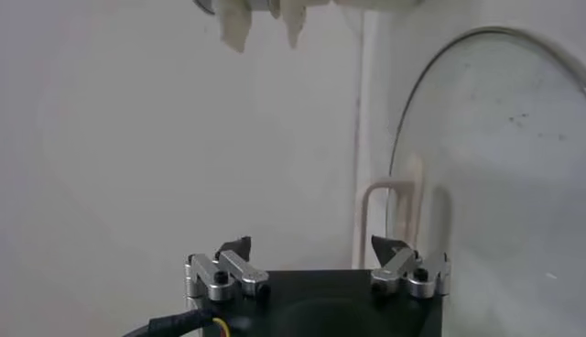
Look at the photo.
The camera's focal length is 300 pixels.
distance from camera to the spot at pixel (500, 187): 0.18 meters
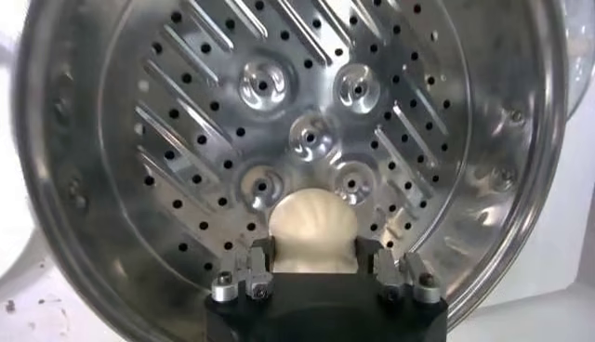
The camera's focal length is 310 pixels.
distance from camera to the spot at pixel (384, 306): 0.14 meters
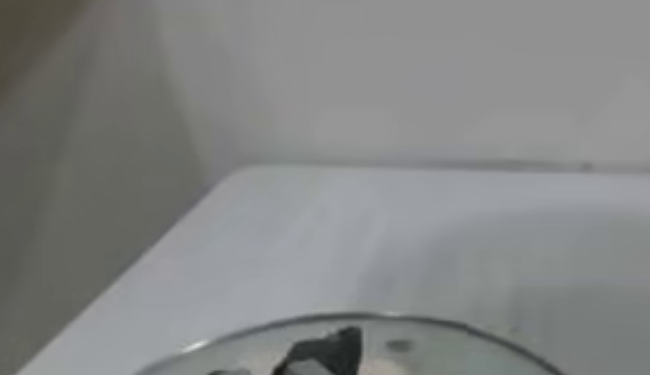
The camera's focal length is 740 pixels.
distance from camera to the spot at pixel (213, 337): 0.47 meters
